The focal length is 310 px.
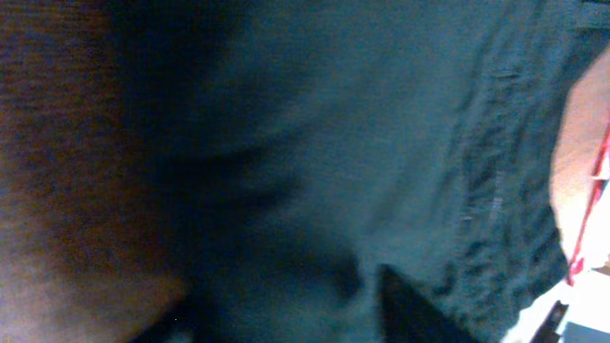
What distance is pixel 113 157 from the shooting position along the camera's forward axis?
75 millimetres

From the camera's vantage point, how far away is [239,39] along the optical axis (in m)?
0.086

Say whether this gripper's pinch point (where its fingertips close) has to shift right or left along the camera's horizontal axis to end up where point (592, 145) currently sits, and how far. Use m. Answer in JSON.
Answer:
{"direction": "right", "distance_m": 0.449}

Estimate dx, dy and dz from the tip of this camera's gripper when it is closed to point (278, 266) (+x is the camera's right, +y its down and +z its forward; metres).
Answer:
(-0.009, 0.001, 0.021)

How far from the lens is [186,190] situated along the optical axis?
88 mm

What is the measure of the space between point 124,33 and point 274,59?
1.59 inches

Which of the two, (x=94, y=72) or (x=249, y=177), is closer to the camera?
(x=94, y=72)

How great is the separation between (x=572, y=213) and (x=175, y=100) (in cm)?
62.9

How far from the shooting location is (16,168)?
64 millimetres

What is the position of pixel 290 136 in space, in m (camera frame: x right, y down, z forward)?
(-0.005, -0.012, 0.106)

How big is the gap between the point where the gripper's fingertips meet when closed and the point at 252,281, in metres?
0.024

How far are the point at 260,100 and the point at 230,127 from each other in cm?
1.3

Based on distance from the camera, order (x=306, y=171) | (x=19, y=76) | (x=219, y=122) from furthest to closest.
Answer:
(x=306, y=171) > (x=219, y=122) > (x=19, y=76)

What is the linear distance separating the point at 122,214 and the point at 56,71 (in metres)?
0.035

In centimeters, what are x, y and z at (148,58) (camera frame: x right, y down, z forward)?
(-3.8, -2.8, 7.4)

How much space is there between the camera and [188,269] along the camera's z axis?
9.4 centimetres

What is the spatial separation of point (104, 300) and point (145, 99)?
5.3 centimetres

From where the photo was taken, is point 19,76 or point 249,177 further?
point 249,177

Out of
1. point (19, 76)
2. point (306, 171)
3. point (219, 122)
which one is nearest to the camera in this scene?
point (19, 76)

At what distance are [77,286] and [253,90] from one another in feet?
0.225

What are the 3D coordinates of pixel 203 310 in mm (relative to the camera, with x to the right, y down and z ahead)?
(-24, 33, 74)

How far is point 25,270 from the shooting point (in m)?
0.068

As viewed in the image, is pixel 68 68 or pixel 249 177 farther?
pixel 249 177

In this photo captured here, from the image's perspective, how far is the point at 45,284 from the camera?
7.1 cm

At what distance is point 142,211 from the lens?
3.21 inches

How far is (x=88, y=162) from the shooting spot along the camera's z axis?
71mm

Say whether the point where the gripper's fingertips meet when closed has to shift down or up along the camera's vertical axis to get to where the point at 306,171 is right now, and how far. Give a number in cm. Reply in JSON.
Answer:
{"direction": "up", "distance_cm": 3.4}
